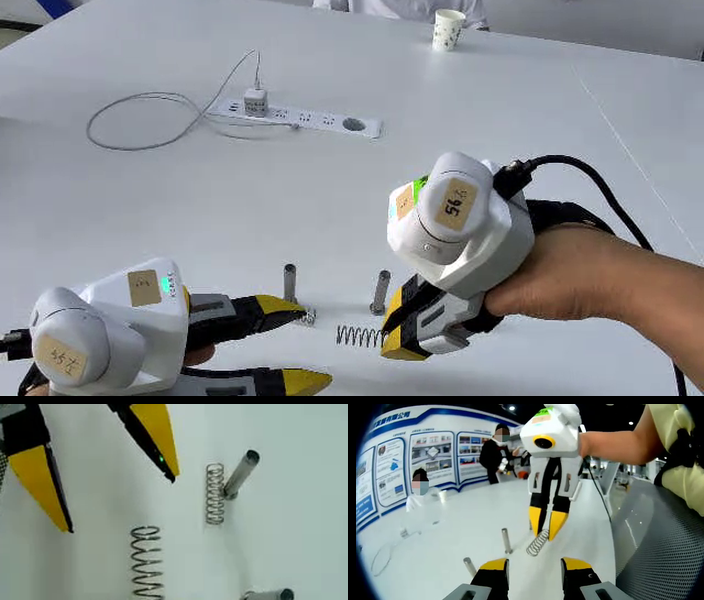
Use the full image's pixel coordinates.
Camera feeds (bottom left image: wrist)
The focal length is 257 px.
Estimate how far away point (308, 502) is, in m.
0.219
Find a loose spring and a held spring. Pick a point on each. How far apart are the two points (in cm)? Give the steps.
Loose spring: at (215, 492), depth: about 21.8 cm
Held spring: at (146, 567), depth: about 18.9 cm
Offset across the image: about 8.2 cm
Depth offset = 21.8 - 18.9 = 2.9 cm
Straight-line distance = sqrt(offset across the image^2 + depth offset^2) = sqrt(8.2^2 + 2.9^2) = 8.7 cm
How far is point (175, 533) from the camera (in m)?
0.202
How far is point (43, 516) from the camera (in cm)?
20.3
